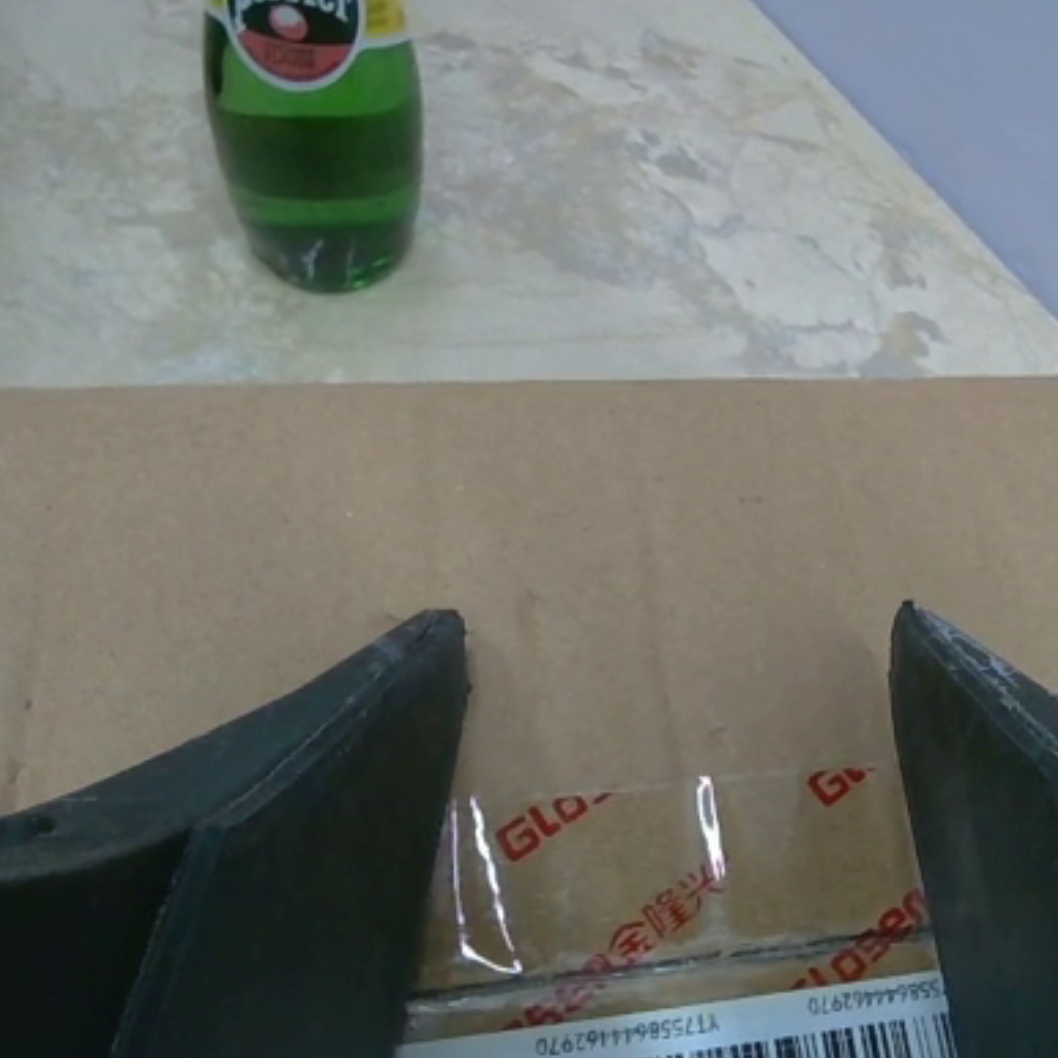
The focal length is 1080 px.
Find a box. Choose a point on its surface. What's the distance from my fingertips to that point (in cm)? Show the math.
Where the fingertips would meet: at (665, 633), depth ~ 14.9 cm
Box: at (42, 583), depth ~ 14.2 cm
Ahead = object depth - fingertip depth = 14.2 - 14.9 = -0.7 cm
Right of the fingertips ~ -8.3 cm
Down from the fingertips ~ -0.7 cm
Total distance = sqrt(ahead**2 + right**2 + down**2) = sqrt((-0.7)**2 + (-8.3)**2 + (-0.7)**2) = 8.4 cm
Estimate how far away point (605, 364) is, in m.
0.40
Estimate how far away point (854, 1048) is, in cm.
13.2
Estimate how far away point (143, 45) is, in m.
0.43
